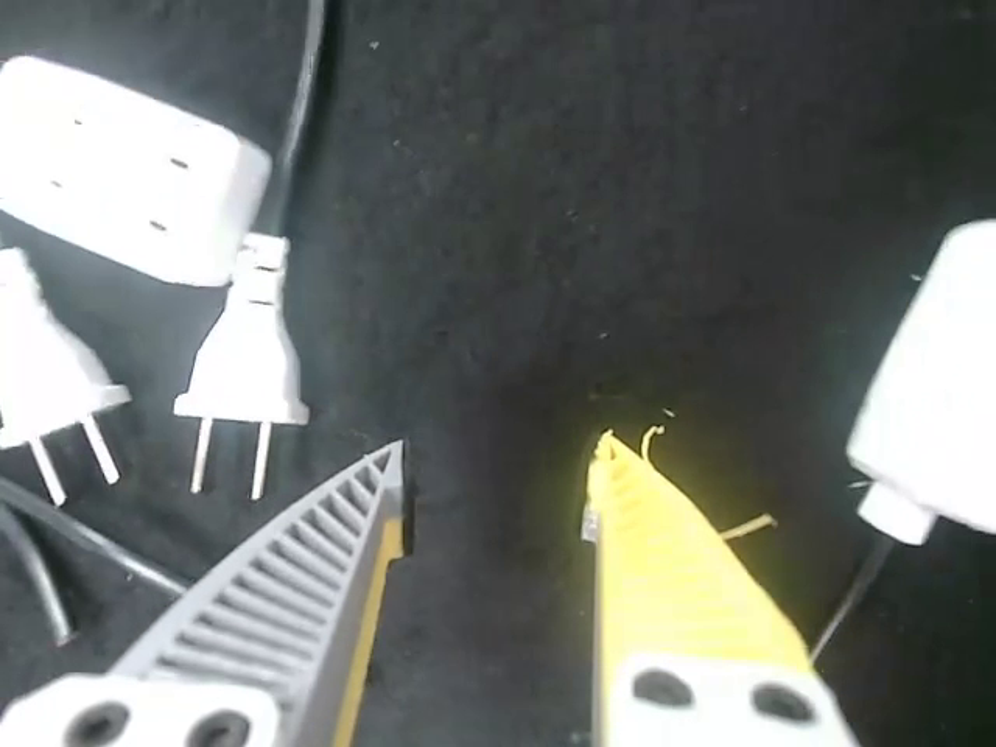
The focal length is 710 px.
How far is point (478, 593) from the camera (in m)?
0.148
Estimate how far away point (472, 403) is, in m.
0.147
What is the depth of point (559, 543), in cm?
14.6
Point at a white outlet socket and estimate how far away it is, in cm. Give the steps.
Location: (115, 171)
Edges: (84, 248), (146, 97)
Apparent size = sqrt((146 - 84)**2 + (248 - 97)**2) = 163 px
Physical size ~ 3.1 cm
Depth = focal length * physical size / apparent size = 710 * 3.1 / 163 = 13.5 cm
